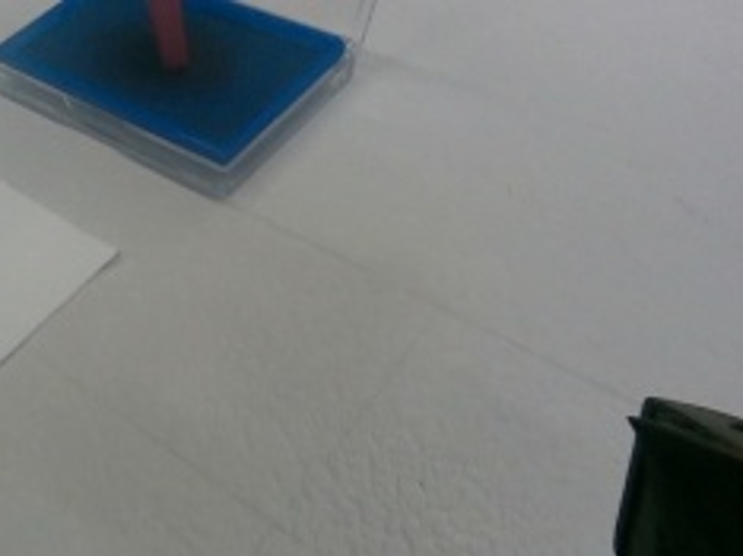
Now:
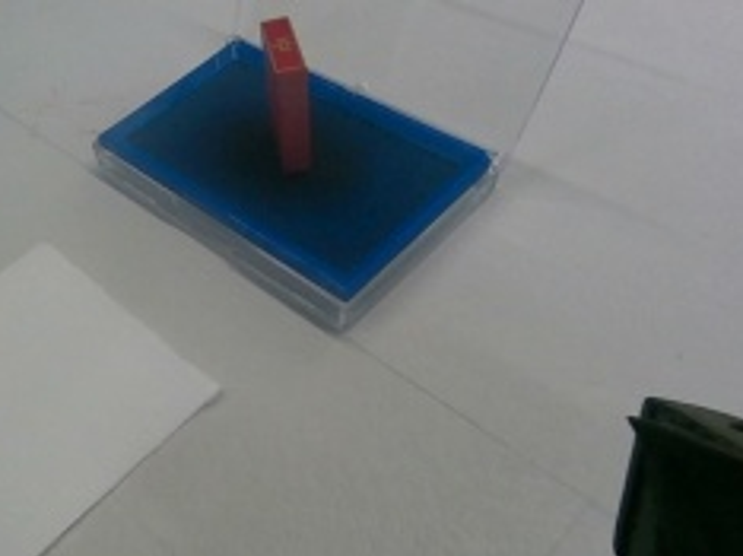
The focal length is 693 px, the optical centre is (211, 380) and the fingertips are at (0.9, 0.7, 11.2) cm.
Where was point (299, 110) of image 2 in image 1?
[174, 17]
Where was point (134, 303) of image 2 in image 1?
[35, 191]
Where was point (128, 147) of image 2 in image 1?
[21, 58]
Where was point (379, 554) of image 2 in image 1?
[264, 366]
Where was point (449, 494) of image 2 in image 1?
[322, 313]
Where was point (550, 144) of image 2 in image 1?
[398, 37]
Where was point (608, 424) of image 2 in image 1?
[454, 248]
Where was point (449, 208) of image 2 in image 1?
[311, 87]
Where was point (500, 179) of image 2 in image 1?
[356, 66]
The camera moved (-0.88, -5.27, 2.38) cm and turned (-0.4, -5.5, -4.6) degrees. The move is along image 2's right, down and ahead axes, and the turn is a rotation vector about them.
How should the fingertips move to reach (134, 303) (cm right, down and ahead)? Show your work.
Same point in image 1: (35, 191)
Lens distortion: small
With the camera's turn undone = (35, 191) rotated by (0.4, 5.5, 4.6) degrees = (120, 179)
Shift in y = 179 − 303 = -124 px
Pixels from centre = 179 − 380 = -201 px
Depth = (focal length × move down − pixels from centre × move ahead) ÷ shift = (693 × (-5.27) − (-201) × 2.38) ÷ (-124) = (-3652.11 − (-478.38)) ÷ (-124) = -3173.73 ÷ (-124) = 25.6 cm
Right of the camera = (x − centre x) × depth ÷ focal length = (134 − 211) × 25.6 ÷ 693 = -2.8 cm
Down from the camera = (y − centre y) × depth ÷ focal length = (303 − 380) × 25.6 ÷ 693 = -2.8 cm
From the fingertips = (right, down, depth) − fingertips = (-2.8, -2.8, 25.6) − (0.9, 0.7, 11.2) = (-3.7, -3.5, 14.4) cm
Between the fingers? no
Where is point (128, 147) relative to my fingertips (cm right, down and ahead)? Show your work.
Same point in image 1: (21, 58)
Lens distortion: small
With the camera's turn undone = (21, 58) rotated by (0.4, 5.5, 4.6) degrees = (116, 47)
Shift in y = 47 − 147 = -100 px
Pixels from centre = 47 − 380 = -333 px
Depth = (focal length × move down − pixels from centre × move ahead) ÷ shift = (693 × (-5.27) − (-333) × 2.38) ÷ (-100) = (-3652.11 − (-792.54)) ÷ (-100) = -2859.57 ÷ (-100) = 28.6 cm
Right of the camera = (x − centre x) × depth ÷ focal length = (128 − 211) × 28.6 ÷ 693 = -3.4 cm
Down from the camera = (y − centre y) × depth ÷ focal length = (147 − 380) × 28.6 ÷ 693 = -9.6 cm
From the fingertips = (right, down, depth) − fingertips = (-3.4, -9.6, 28.6) − (0.9, 0.7, 11.2) = (-4.3, -10.3, 17.4) cm
Between the fingers? no
